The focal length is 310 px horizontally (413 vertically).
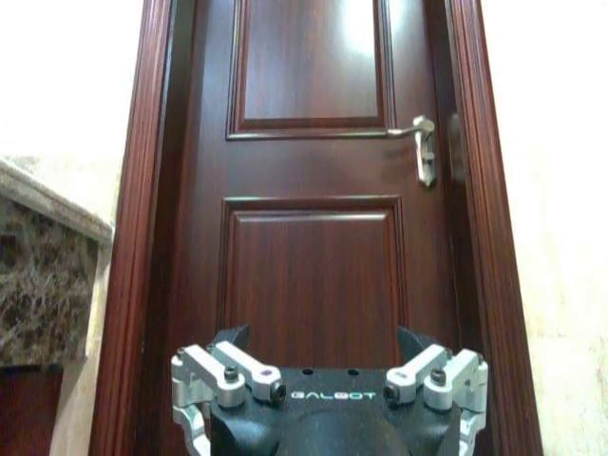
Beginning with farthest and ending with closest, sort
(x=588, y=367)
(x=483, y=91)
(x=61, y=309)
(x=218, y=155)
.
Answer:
(x=218, y=155) → (x=483, y=91) → (x=588, y=367) → (x=61, y=309)

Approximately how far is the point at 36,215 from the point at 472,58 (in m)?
0.915

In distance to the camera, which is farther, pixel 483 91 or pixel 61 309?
pixel 483 91

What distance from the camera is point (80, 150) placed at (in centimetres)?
70.0

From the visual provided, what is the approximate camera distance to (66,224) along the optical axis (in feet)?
1.751

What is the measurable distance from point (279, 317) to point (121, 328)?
326mm

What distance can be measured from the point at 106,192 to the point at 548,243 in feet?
3.126

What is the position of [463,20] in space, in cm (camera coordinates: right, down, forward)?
(38.5, -39.2, 76.2)

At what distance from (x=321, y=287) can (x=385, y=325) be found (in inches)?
6.39

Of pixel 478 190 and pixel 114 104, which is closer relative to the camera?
pixel 478 190

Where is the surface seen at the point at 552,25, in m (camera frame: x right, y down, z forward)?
(0.613, -0.387, 0.770)

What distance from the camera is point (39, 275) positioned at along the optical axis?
1.646ft

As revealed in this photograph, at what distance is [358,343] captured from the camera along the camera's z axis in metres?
0.714

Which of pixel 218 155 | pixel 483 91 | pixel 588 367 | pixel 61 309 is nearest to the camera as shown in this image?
pixel 61 309

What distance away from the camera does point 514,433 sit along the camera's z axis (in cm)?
56.0

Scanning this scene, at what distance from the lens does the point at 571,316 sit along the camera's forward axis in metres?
0.616

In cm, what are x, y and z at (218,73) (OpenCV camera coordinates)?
(-25.1, -33.3, 86.9)

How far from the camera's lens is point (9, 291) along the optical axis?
454 millimetres

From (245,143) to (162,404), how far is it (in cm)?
50.6

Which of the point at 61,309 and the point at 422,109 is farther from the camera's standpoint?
the point at 422,109

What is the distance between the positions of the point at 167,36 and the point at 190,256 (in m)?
0.410

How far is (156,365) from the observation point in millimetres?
662

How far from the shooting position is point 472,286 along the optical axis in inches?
25.80
